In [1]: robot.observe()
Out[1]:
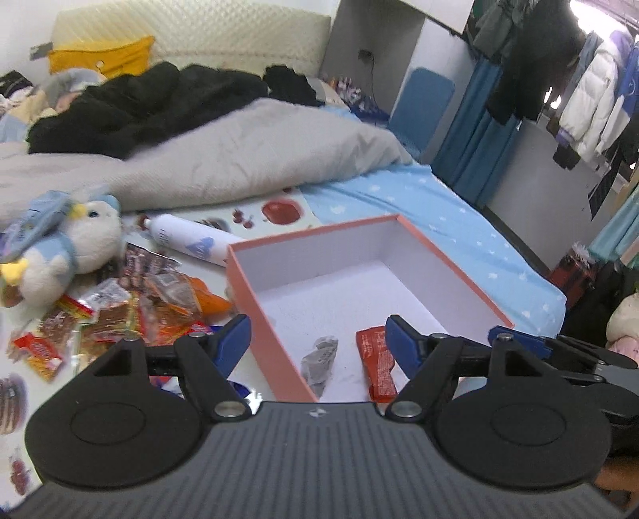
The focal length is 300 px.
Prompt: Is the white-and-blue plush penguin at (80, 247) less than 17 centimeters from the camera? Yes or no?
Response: no

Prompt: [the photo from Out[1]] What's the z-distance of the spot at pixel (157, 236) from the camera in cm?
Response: around 47.5 centimeters

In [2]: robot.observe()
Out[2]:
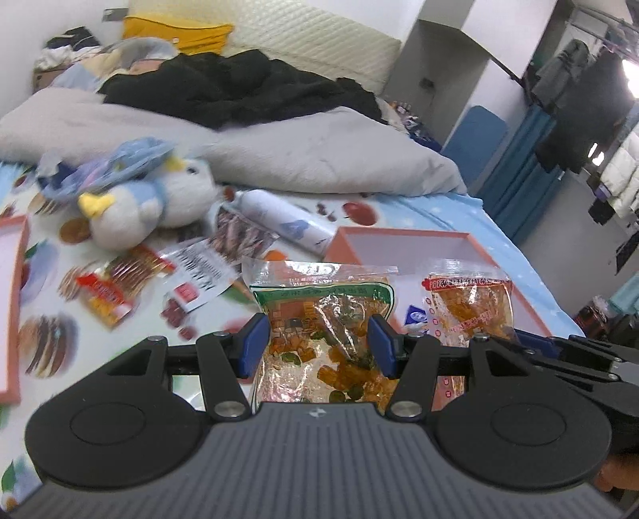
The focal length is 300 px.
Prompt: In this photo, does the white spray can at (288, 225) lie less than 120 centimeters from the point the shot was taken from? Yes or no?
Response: yes

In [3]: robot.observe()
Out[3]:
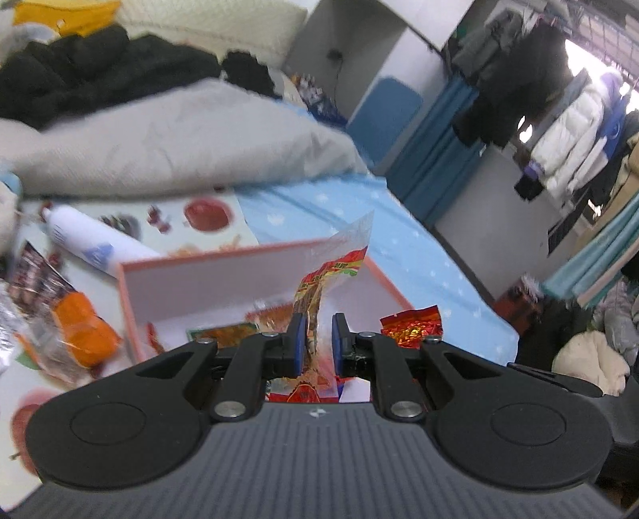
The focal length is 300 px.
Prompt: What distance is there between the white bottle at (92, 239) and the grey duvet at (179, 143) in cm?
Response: around 27.1 centimeters

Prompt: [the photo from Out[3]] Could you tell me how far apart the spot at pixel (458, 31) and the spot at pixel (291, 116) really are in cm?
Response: around 182.9 centimeters

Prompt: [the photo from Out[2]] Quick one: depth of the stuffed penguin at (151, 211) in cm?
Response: around 37.4 centimeters

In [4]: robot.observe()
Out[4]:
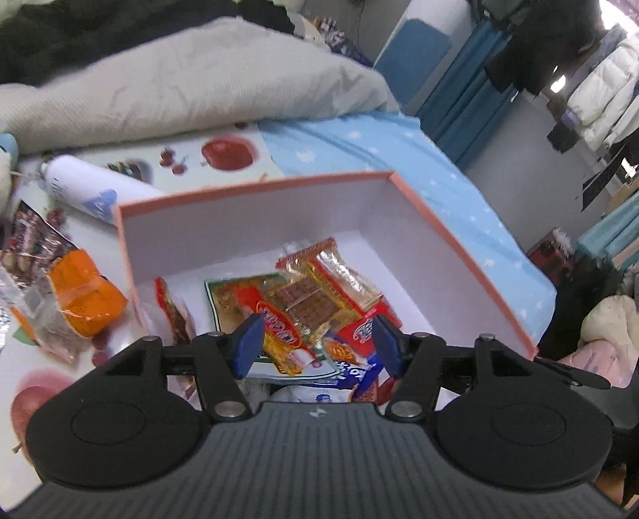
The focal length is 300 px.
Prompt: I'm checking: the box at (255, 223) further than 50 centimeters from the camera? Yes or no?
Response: no

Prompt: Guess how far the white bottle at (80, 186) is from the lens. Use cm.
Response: around 24.8 centimeters

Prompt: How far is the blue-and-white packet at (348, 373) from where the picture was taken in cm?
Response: around 26.0 centimeters

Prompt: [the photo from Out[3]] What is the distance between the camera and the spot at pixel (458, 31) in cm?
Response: around 155.8 centimeters

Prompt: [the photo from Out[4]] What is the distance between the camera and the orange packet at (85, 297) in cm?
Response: around 21.0 centimeters

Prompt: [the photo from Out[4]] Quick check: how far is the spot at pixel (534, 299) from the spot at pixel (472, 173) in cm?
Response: around 185.4 centimeters

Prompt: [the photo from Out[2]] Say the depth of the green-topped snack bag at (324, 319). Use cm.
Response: around 16.1 centimeters

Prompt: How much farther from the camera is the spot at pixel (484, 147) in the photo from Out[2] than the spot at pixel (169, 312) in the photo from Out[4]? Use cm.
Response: 142.2 centimeters

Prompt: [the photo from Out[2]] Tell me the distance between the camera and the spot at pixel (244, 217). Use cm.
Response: around 55.6 centimeters

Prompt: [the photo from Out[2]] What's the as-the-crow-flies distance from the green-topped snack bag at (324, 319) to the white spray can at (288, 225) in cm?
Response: around 37.4 centimeters

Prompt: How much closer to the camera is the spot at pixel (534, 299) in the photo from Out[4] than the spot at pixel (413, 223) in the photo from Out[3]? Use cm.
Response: 37.3 centimeters

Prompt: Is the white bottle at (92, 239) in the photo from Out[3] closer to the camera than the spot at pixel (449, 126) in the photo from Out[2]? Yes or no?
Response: yes

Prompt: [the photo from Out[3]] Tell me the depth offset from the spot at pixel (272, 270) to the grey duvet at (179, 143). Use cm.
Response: around 9.9 centimeters

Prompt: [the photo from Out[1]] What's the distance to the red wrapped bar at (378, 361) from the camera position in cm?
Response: around 40.5 centimeters

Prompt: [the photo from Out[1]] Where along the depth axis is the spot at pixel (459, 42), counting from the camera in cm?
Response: around 161.0 centimeters

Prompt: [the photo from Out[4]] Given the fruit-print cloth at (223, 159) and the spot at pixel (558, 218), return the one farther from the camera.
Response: the spot at pixel (558, 218)

